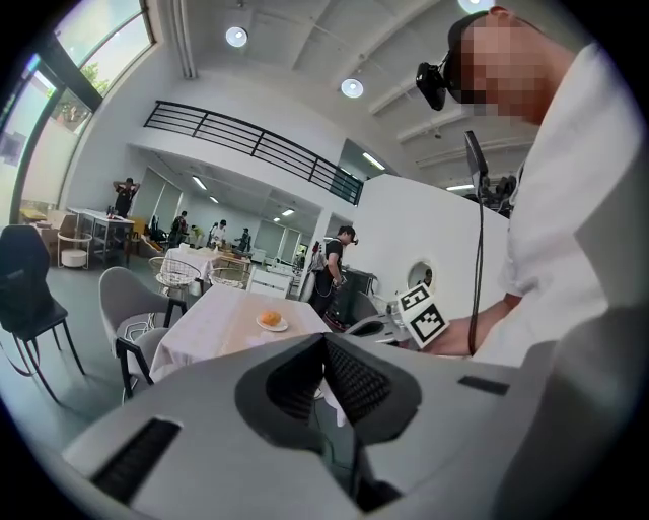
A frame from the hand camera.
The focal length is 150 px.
- What's the distance from my viewpoint to the food at pixel [269, 319]? Use a full sentence.
- The food at pixel [269, 319] appears at a camera distance of 2.1 feet.
- The spot at pixel [343, 215] is less than 6 feet from camera, true? Reply YES or NO.
- NO
- Less than 4 feet between the lens and the spot at pixel [451, 234]? Reply YES or NO.
- NO
- How much distance separates the camera from the spot at pixel [255, 124]? Use a full sentence.
- Along the camera's viewing axis, the spot at pixel [255, 124] is 9.0 feet out.
